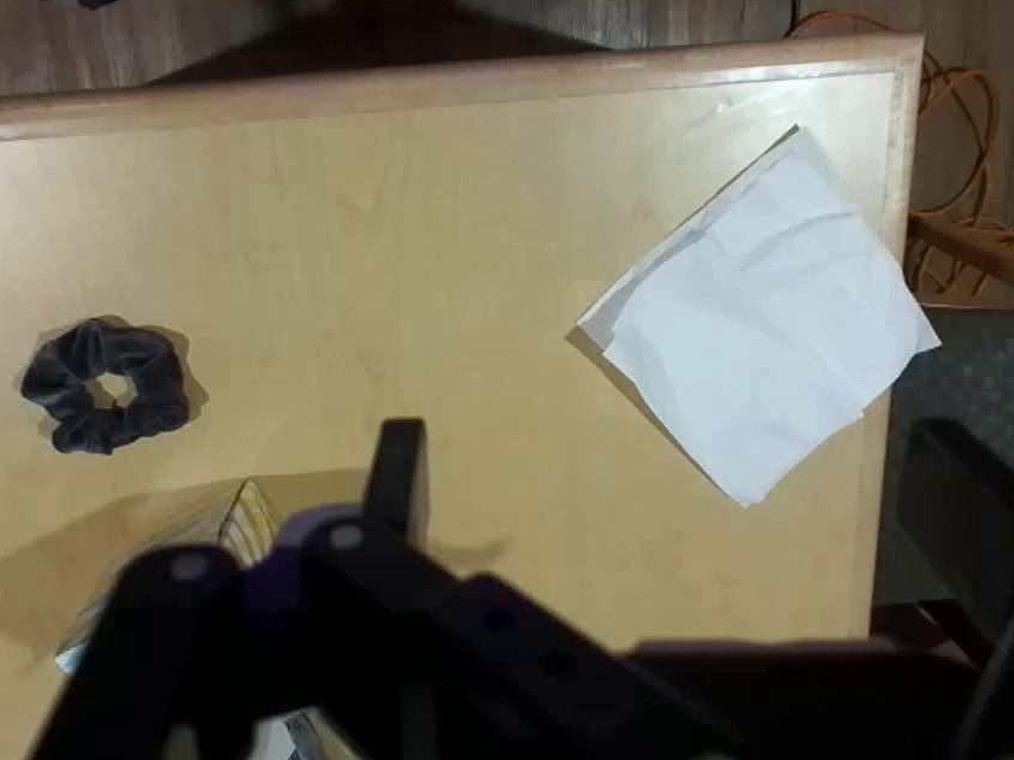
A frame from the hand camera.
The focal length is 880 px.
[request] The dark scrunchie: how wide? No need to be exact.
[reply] 96 millimetres
